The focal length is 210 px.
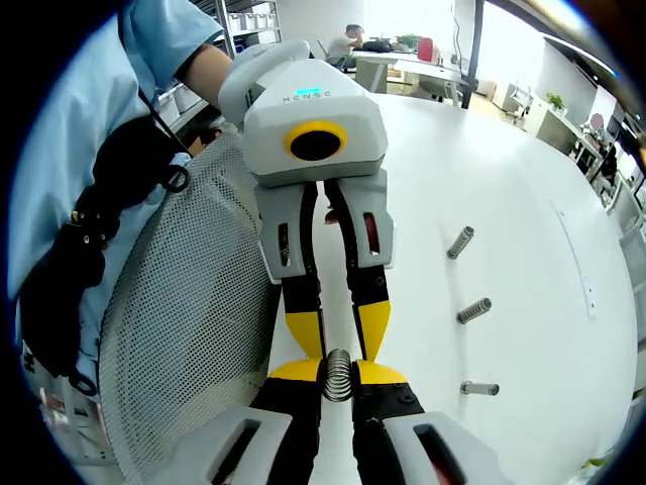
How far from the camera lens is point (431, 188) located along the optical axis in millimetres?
319

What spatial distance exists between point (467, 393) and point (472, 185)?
0.34m

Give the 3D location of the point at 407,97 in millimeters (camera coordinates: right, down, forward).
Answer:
(256, -544, 547)

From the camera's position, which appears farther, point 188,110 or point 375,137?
point 188,110

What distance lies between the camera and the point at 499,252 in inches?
9.97

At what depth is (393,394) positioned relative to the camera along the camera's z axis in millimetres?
74

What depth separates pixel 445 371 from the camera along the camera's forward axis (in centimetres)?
19.0

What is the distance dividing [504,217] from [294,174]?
1.207ft

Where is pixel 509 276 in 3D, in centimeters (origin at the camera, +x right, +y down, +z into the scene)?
(25.9, 2.7, 23.4)

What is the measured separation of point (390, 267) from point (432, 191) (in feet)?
0.83

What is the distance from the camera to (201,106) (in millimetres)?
1085

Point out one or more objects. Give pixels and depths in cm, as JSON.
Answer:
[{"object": "spring", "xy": [338, 373], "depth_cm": 9.9}]

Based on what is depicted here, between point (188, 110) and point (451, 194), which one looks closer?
point (451, 194)

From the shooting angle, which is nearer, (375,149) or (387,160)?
(375,149)

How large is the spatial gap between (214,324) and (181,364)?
0.06 m

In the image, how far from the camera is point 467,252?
0.846ft

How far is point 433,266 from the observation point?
0.828 ft

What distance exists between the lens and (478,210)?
293mm
